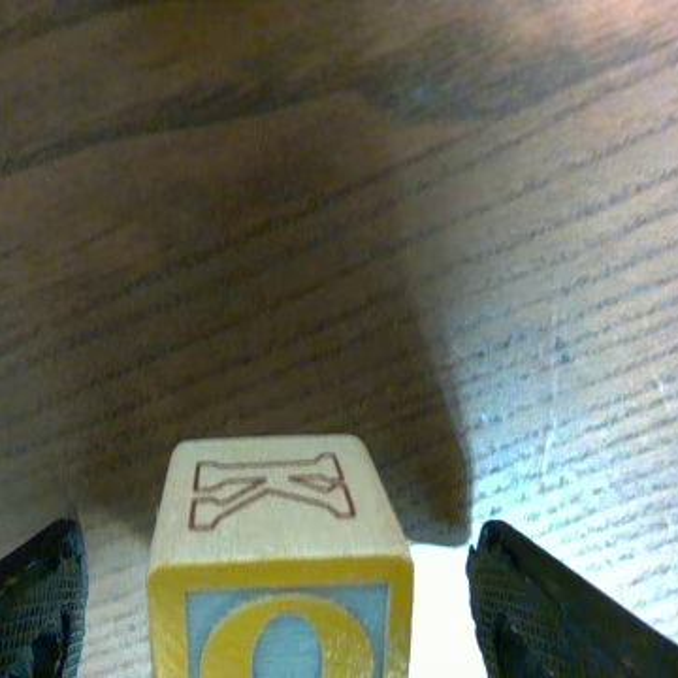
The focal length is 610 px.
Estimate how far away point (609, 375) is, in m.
0.094
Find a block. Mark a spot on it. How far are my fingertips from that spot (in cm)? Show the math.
Where the fingertips would meet: at (267, 556), depth: about 9.5 cm
Block: at (279, 571), depth: about 6.6 cm
Ahead = object depth - fingertip depth = 6.6 - 9.5 = -2.9 cm
Right of the fingertips: about 0.2 cm
Down from the fingertips: about -0.9 cm
Distance = sqrt(ahead^2 + right^2 + down^2) = sqrt((-2.9)^2 + 0.2^2 + (-0.9)^2) = 3.0 cm
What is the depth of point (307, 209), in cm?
8.5
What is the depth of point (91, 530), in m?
0.097
